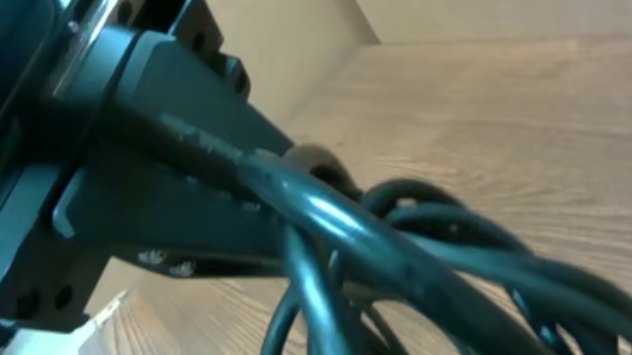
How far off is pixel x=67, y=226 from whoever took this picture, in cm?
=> 11.5 centimeters
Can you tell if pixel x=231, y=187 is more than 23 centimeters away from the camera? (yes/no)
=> No
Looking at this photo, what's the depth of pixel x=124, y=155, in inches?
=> 4.8 inches
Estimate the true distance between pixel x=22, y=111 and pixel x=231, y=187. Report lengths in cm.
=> 4.8 centimeters
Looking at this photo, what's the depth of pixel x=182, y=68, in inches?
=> 4.9 inches
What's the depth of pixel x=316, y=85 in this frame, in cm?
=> 112.6 centimeters
